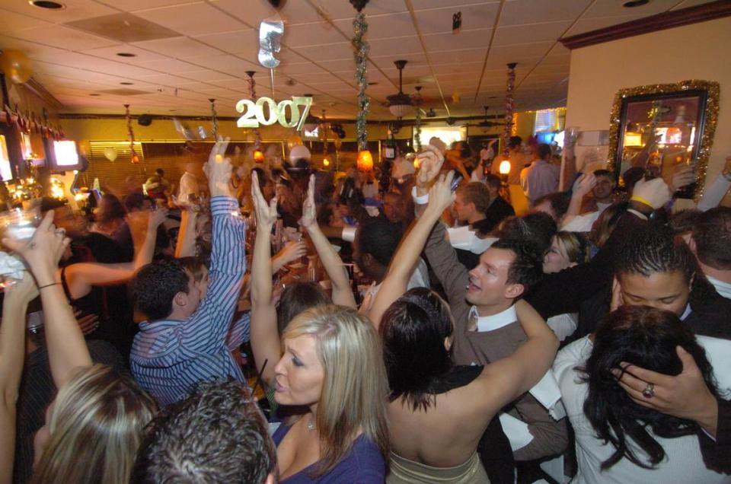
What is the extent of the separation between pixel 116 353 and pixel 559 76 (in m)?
7.77

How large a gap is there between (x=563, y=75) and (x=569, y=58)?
1.59m

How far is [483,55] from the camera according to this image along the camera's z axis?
522 centimetres

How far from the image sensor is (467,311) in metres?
1.88

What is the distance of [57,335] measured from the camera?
3.96 ft

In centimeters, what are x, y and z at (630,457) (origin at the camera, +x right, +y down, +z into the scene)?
(75, 61, 109)

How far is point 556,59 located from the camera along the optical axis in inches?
219

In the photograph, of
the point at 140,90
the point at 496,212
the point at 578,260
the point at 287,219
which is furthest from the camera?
the point at 140,90

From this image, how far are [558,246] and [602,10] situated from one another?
8.65ft

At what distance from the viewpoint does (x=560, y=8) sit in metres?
3.45

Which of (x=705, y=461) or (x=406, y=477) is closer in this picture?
(x=705, y=461)

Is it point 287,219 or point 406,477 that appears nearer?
point 406,477

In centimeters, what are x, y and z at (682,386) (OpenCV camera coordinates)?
(78, 36, 95)

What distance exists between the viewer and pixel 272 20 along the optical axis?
279 centimetres

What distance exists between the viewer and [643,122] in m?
4.15

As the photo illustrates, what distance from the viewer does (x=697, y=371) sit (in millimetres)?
961

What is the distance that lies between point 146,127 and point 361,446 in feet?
43.5

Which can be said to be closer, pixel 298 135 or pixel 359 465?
pixel 359 465

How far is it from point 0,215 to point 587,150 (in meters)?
5.27

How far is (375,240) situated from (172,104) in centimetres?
870

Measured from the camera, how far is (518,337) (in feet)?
5.24

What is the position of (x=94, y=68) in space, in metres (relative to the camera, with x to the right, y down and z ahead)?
(-3.63, -2.32, 5.15)

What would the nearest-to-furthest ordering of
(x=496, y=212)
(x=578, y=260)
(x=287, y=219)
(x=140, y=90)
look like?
(x=578, y=260)
(x=496, y=212)
(x=287, y=219)
(x=140, y=90)
